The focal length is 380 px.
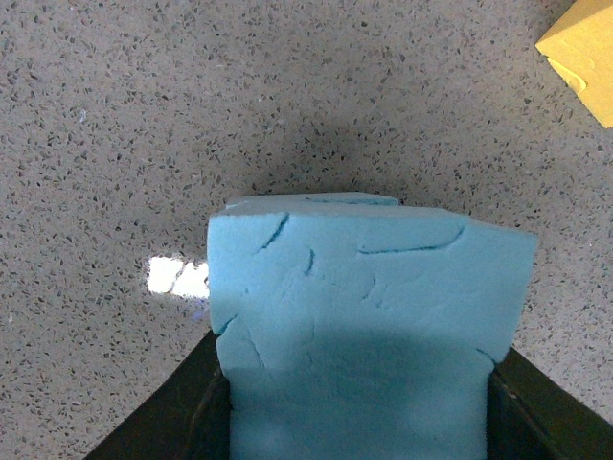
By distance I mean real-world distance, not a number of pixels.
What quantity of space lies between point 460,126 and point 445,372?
0.152 m

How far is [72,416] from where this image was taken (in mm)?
190

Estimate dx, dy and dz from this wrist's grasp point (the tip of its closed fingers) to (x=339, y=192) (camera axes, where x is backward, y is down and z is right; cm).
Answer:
(-8.6, -4.0, 0.6)

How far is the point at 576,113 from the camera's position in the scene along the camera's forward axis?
19.6cm

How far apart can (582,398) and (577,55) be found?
18.3cm

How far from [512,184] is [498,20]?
0.265 ft

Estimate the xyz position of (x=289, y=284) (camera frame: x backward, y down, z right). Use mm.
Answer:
(-69, 9, -3)

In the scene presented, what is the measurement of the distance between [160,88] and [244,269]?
0.141 meters

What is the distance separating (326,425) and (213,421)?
0.076ft

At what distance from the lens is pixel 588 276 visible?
0.206 metres

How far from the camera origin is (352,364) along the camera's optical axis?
70mm

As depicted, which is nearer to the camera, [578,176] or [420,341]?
[420,341]

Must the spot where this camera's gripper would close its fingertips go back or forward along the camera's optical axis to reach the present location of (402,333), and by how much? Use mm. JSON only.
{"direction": "back", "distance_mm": 32}

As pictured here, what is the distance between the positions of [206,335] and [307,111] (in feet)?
0.438

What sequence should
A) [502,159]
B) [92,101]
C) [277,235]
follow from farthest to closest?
[502,159]
[92,101]
[277,235]

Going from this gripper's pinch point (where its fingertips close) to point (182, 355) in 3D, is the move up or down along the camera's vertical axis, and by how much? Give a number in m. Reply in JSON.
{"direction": "down", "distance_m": 0.041}

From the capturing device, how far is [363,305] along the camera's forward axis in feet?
0.227

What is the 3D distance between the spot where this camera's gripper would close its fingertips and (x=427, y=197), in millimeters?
110

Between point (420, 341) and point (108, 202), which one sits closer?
point (420, 341)

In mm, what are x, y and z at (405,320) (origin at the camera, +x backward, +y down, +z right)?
(-70, 15, 18)

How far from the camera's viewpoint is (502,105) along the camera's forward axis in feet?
0.627

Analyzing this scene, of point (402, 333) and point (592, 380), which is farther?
point (592, 380)

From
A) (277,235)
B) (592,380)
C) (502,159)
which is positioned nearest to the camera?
(277,235)

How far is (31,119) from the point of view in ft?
0.561

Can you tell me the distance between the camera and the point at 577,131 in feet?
0.646

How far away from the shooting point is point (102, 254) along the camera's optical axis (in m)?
0.181

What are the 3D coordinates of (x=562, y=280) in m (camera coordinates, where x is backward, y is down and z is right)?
(-0.205, 0.024, 0.139)
